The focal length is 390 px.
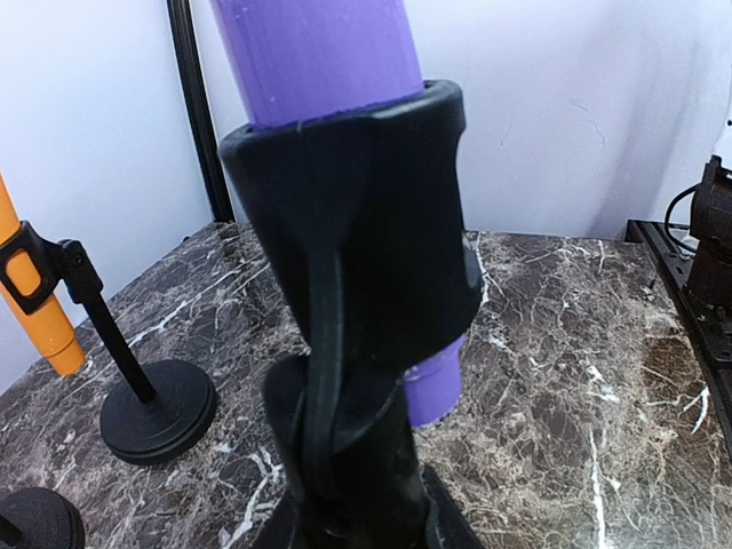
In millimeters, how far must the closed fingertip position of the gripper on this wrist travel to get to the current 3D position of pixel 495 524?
157

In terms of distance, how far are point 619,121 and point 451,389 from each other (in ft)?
1.773

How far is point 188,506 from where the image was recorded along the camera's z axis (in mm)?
222

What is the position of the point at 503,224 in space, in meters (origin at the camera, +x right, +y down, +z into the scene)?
(0.228, -0.079, 0.573)

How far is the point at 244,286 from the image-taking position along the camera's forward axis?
0.468 m

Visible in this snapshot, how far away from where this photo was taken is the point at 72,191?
44.4 cm

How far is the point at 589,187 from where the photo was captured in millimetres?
495

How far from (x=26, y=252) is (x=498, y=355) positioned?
0.352 meters

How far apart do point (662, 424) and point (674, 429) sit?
0.011 m

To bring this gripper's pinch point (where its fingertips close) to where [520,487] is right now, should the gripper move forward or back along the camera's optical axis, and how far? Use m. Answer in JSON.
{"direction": "forward", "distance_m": 0.116}

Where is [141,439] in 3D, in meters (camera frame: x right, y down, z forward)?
(-0.166, 0.126, 0.254)

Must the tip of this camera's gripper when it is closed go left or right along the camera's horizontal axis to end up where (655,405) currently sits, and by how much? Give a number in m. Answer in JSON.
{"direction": "right", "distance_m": 0.230}

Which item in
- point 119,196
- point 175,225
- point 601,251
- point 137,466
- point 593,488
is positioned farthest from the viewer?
point 175,225

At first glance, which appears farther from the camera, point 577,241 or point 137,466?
point 577,241

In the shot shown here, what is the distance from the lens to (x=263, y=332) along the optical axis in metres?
0.385

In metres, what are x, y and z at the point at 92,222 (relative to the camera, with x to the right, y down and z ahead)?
(-0.386, -0.078, 0.481)

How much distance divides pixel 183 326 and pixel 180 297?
71 millimetres

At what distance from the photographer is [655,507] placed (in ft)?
0.545

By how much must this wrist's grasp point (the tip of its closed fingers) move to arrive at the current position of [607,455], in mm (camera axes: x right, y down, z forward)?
(169, 68, 117)

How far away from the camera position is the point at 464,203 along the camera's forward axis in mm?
579

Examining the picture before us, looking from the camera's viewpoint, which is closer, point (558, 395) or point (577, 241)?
point (558, 395)

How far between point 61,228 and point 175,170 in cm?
24.8

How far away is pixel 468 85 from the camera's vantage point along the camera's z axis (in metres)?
0.488

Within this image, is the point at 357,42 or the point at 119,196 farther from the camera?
the point at 119,196

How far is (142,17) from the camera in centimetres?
48.9

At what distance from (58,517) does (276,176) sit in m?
0.311

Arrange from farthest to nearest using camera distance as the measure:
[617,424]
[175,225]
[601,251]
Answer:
[175,225] > [601,251] > [617,424]
